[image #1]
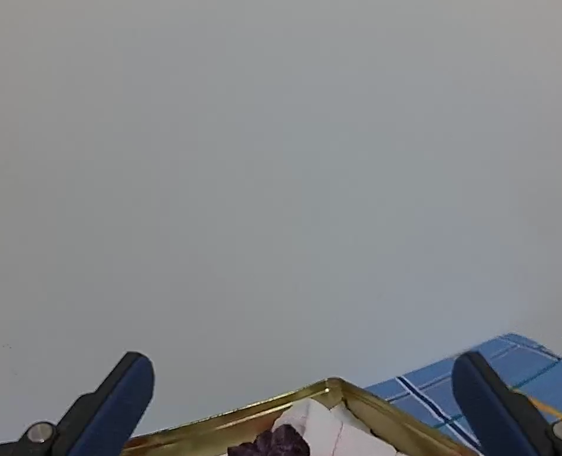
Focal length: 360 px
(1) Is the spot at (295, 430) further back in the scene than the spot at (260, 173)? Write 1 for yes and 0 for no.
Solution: 0
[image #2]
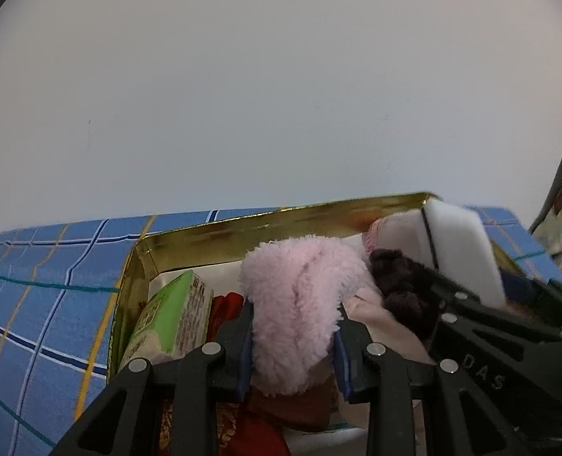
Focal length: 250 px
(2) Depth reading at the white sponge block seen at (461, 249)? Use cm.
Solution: 12.1 cm.
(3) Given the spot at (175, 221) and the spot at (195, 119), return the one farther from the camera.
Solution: The spot at (175, 221).
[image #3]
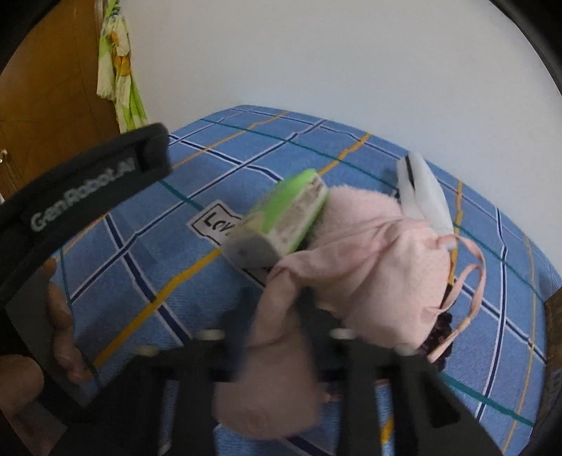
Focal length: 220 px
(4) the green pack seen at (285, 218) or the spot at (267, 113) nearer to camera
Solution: The green pack seen at (285, 218).
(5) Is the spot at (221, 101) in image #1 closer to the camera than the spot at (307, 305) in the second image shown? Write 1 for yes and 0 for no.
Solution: 0
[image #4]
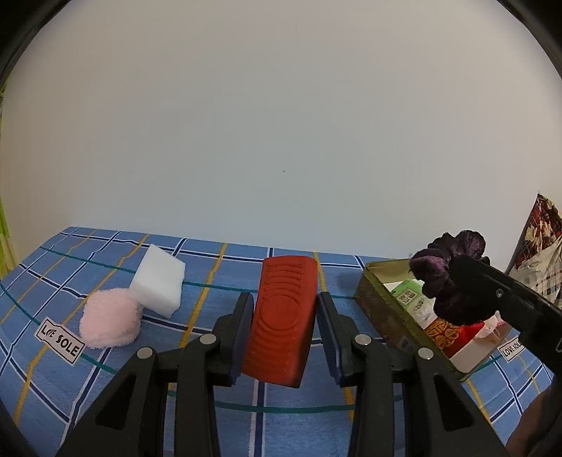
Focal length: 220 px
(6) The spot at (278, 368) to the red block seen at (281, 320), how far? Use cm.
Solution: 2.5 cm.
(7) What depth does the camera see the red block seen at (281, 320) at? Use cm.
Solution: 10.8 cm.
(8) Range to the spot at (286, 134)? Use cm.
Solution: 29.6 cm.
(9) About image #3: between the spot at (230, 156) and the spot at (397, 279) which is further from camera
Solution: The spot at (230, 156).
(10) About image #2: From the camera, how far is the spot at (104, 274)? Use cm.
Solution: 18.5 cm.
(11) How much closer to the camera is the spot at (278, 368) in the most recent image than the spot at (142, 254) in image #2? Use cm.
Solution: 7.1 cm.
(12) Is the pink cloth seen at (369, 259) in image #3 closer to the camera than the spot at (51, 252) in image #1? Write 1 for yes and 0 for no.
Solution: 1
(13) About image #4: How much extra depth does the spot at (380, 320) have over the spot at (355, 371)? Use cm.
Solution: 15.3 cm.
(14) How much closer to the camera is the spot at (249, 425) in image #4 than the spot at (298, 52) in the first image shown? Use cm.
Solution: 24.7 cm.
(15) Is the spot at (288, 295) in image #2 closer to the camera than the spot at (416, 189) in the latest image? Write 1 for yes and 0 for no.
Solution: 1
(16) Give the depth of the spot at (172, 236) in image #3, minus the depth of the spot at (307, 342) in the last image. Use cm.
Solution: 4.4 cm.
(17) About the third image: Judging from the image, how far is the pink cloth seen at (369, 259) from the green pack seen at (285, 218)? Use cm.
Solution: 4.4 cm.
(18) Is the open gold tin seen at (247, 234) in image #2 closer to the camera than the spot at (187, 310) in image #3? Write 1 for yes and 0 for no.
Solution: 0
